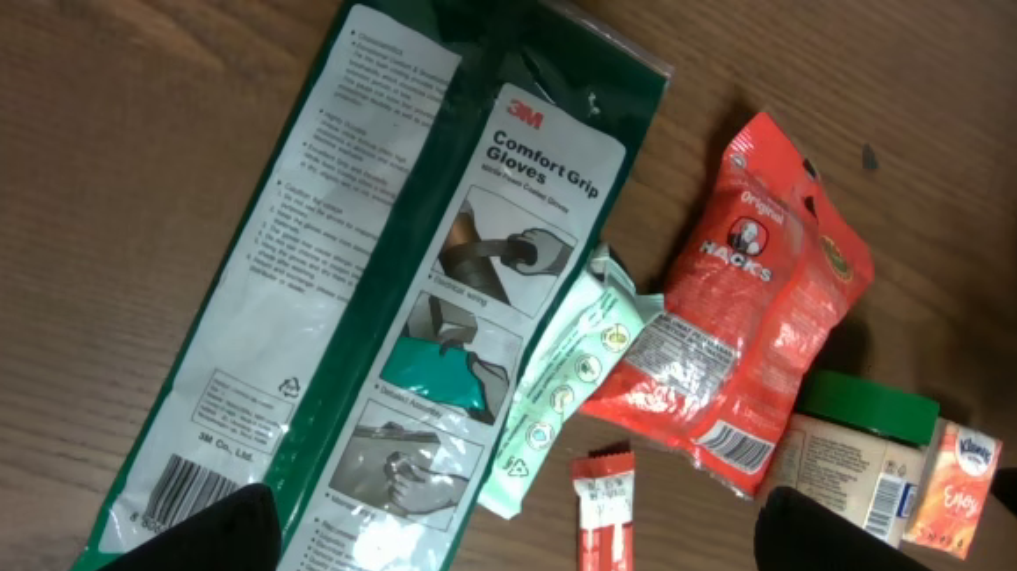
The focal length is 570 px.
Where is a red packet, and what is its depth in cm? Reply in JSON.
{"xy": [601, 473], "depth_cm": 28.4}
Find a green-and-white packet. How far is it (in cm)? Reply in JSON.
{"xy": [601, 317], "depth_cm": 25.5}
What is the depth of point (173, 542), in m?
0.074
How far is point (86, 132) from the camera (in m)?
0.216
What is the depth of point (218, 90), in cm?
22.7
